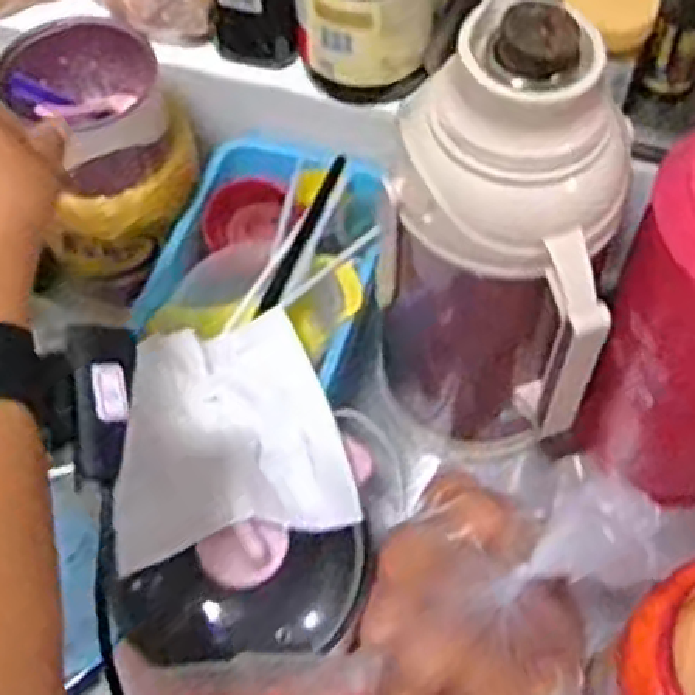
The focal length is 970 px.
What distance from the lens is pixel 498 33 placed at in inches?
19.34

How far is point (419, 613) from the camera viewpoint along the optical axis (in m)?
0.637

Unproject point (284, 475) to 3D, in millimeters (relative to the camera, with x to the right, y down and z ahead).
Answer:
(-40, 83, 657)

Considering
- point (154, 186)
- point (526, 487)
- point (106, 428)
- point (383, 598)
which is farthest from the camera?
point (526, 487)

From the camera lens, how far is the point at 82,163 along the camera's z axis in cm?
68.8

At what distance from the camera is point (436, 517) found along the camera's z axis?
0.695 meters

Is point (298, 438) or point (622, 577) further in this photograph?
point (298, 438)

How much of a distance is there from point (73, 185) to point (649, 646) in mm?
482

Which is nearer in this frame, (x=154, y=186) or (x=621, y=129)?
(x=621, y=129)

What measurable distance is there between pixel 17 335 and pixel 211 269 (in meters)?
0.370

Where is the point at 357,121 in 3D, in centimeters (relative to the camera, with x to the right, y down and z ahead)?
(0.8, -18.3, 77.4)

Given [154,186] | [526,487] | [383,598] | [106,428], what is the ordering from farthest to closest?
[526,487], [154,186], [383,598], [106,428]

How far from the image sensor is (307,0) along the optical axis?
68.2 centimetres

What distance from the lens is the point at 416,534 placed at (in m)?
0.685

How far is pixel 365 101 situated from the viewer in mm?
766

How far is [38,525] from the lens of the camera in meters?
0.386

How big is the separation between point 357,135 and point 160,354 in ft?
0.787

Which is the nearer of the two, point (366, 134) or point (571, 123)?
point (571, 123)

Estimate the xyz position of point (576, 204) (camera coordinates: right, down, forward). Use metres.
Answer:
(0.131, -0.082, 0.540)

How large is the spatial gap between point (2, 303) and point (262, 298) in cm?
34.5

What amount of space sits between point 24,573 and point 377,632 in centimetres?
30.6

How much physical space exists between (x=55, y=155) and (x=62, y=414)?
0.154 metres

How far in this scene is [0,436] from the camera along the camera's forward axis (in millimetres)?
383
